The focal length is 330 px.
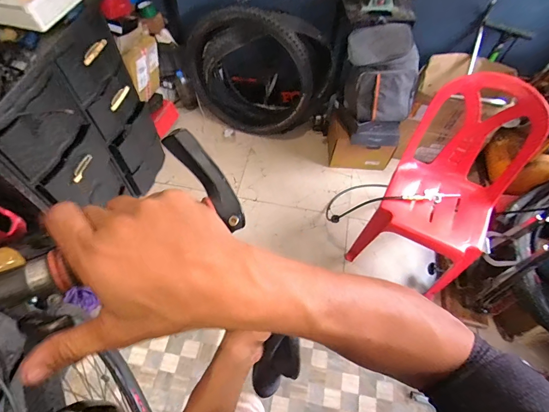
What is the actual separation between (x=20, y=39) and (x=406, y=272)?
1.730m

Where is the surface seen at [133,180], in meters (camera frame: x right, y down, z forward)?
(-0.675, -0.121, 1.589)

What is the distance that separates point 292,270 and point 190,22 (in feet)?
6.505

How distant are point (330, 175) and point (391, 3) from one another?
0.849 m

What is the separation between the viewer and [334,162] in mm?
1930

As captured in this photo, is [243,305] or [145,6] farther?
[145,6]

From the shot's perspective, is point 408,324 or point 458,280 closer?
point 408,324

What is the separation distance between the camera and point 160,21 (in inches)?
71.99

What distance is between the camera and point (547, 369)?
4.404 ft

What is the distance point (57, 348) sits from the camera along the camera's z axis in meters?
0.214

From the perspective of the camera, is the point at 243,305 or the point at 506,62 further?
the point at 506,62

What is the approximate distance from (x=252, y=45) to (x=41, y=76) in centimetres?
118.2

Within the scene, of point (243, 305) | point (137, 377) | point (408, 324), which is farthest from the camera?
point (137, 377)

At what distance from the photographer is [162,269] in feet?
0.686

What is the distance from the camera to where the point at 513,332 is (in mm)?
1386

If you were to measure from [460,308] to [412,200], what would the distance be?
595mm

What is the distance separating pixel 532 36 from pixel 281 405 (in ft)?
6.261

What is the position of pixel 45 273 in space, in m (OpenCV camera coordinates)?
(-0.156, 0.046, 0.226)

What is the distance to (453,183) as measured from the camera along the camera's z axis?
4.387 ft

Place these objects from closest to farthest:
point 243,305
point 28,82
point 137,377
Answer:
point 243,305, point 28,82, point 137,377

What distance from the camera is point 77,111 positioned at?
1.194 meters

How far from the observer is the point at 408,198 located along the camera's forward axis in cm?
131.8

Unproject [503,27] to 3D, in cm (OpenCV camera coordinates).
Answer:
(111.5, -87.2, 161.5)
